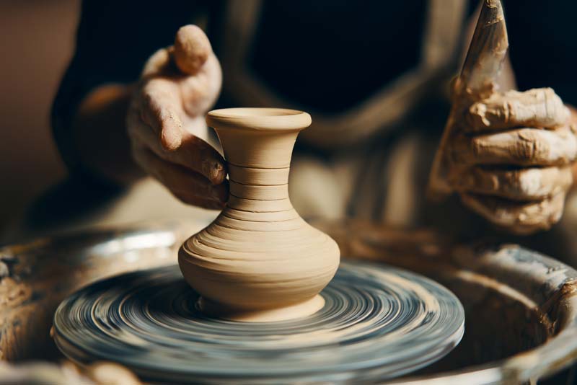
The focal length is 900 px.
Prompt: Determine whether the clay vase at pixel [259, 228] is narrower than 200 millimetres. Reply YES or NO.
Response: YES

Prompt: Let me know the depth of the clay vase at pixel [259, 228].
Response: 0.568 metres

